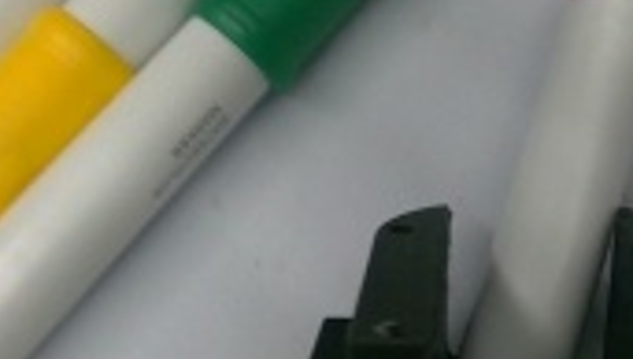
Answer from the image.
Operator: Guess how far pixel (149, 253) is from the lens. (Unit: millimeters) Roughly is fine. Number only.
Robot: 120
Operator: Is pixel (153, 212) more distant from the camera than 63 mm?
Robot: yes
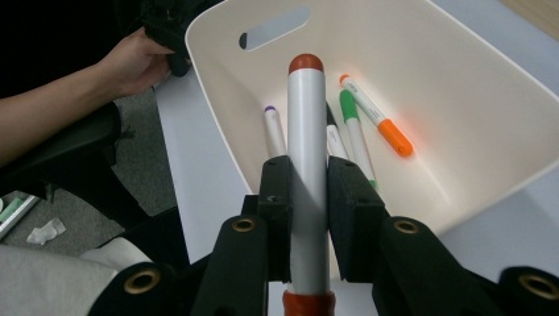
Operator: Guess how far pixel (243, 102) is from the lens. (Unit: millimeters) Roughly is fine. Number only.
Robot: 345
Operator: Is pixel (160, 30) more distant from the camera than 180 mm?
Robot: yes
